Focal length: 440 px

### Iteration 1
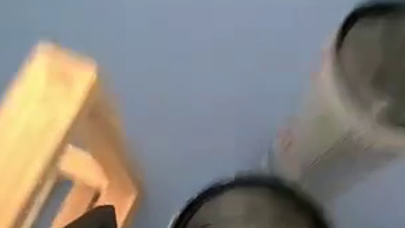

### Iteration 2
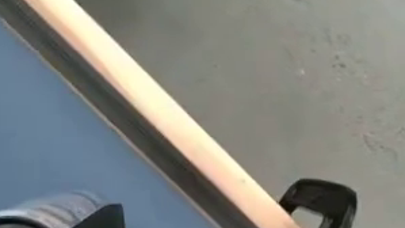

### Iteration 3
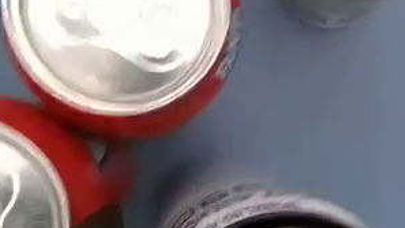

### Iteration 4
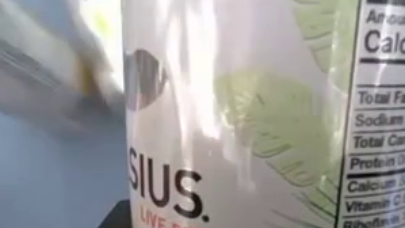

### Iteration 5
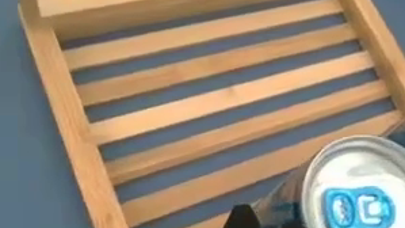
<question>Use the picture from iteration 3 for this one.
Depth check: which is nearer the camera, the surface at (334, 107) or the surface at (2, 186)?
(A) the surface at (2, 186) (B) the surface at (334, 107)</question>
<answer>A</answer>
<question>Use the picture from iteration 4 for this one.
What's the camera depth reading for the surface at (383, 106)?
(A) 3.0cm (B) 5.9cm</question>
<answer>B</answer>
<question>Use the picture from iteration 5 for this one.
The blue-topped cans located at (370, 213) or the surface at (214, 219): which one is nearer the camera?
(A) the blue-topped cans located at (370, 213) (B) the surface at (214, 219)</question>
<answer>A</answer>
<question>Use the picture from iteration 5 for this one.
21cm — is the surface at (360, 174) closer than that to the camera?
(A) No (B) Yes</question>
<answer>B</answer>
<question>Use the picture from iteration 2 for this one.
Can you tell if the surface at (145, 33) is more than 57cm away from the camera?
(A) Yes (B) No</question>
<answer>A</answer>
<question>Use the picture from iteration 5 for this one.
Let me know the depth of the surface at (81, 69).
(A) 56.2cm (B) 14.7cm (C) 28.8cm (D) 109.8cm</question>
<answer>C</answer>
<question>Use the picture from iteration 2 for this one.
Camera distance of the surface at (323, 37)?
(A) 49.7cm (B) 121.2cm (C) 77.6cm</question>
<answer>B</answer>
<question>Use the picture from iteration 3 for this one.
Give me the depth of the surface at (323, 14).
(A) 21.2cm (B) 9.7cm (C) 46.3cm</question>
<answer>A</answer>
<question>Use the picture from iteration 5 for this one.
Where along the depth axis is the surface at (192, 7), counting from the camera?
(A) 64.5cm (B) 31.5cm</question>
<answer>B</answer>
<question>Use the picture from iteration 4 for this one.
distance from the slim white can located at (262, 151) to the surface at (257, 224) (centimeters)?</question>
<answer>1.0cm</answer>
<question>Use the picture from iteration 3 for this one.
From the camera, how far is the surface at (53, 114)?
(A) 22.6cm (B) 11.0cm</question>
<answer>B</answer>
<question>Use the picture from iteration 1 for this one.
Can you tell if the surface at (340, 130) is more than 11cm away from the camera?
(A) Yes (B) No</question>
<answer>A</answer>
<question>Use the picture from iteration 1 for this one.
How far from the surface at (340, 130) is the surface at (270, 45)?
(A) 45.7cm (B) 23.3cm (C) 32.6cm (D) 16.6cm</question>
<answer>D</answer>
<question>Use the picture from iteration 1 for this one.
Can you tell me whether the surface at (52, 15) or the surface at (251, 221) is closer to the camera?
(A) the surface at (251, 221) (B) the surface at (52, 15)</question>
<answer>A</answer>
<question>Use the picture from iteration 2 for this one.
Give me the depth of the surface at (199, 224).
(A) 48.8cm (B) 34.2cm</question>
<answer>B</answer>
